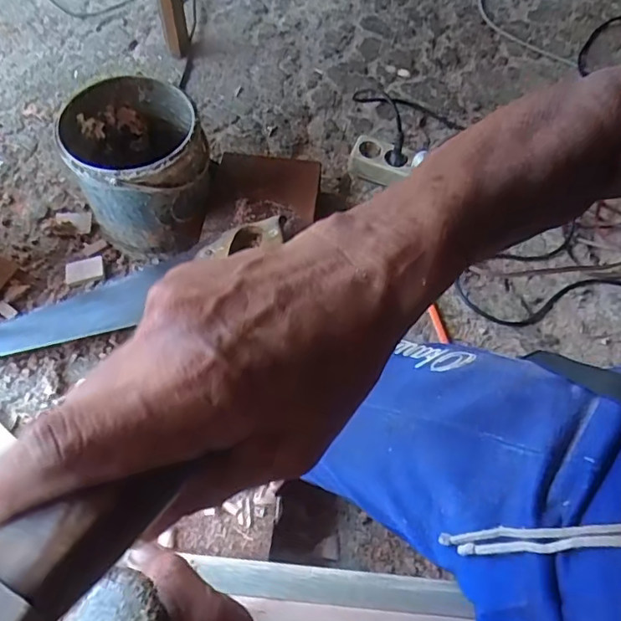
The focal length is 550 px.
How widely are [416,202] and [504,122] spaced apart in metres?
0.083

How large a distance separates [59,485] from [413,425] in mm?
363

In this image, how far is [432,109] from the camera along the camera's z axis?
3.215 ft

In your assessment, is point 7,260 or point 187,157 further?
point 7,260

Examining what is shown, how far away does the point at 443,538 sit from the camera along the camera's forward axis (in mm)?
453

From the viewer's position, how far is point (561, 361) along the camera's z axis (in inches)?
19.71

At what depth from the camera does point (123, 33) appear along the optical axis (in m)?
1.042

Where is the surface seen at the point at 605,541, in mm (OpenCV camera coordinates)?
(188, 147, 349)

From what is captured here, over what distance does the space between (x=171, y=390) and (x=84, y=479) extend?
0.033 metres

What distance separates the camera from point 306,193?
802mm

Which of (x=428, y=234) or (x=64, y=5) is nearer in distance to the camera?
(x=428, y=234)

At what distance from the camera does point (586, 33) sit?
1101mm

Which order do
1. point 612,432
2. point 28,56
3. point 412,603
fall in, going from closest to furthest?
point 612,432 → point 412,603 → point 28,56

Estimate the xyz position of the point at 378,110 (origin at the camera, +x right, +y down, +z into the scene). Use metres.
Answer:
(0.120, -0.352, 0.962)

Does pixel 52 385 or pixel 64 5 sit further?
pixel 64 5

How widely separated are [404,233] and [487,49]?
1058 mm

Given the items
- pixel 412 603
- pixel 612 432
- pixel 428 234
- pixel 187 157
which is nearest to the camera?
pixel 428 234

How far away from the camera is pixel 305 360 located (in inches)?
6.98

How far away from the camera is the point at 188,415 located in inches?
6.25

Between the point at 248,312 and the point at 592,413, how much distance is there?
363 millimetres

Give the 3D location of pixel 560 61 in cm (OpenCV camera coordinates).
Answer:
(48.6, -48.5, 106.5)

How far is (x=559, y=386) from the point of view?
452mm

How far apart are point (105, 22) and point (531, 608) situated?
115.0cm
